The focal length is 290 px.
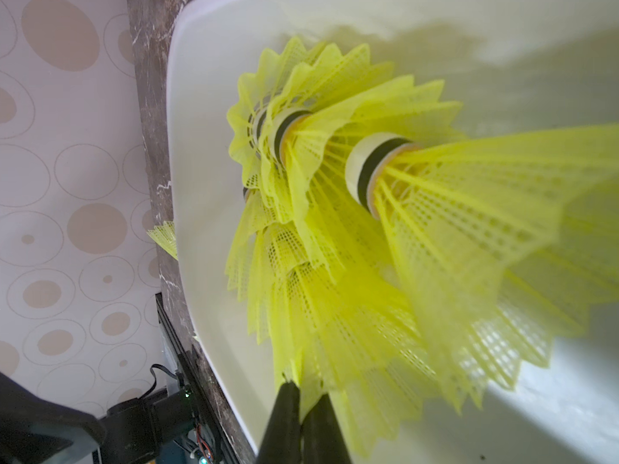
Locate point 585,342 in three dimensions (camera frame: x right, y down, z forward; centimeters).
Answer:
(7.8, 2.9, 8.4)

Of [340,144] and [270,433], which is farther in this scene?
[340,144]

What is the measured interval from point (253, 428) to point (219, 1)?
0.12 meters

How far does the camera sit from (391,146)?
0.263 feet

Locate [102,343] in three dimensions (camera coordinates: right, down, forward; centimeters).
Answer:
(-49.4, 24.6, 67.5)

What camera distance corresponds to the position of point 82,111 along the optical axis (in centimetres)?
53.8

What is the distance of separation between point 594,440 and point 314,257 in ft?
0.31

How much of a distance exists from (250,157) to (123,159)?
61.7cm

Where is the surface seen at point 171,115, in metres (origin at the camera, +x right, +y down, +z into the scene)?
(-0.074, -0.058, 0.151)

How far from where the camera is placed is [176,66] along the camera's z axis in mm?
134

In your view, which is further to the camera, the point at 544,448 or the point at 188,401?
the point at 188,401

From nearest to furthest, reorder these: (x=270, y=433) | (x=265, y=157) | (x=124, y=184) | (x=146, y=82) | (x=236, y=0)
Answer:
1. (x=270, y=433)
2. (x=236, y=0)
3. (x=265, y=157)
4. (x=146, y=82)
5. (x=124, y=184)

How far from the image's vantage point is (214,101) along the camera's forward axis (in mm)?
152

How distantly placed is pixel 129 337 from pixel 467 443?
80.2cm

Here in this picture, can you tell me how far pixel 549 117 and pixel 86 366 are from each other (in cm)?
89.6

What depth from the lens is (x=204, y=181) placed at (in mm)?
173

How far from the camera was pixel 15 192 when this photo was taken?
0.51 meters

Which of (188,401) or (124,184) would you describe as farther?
(124,184)

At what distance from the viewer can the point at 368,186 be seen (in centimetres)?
8.2

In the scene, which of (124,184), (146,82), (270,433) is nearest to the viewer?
(270,433)

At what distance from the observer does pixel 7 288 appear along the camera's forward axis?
54.0 centimetres

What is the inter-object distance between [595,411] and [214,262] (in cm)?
18.0

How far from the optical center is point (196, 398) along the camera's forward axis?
0.48 metres
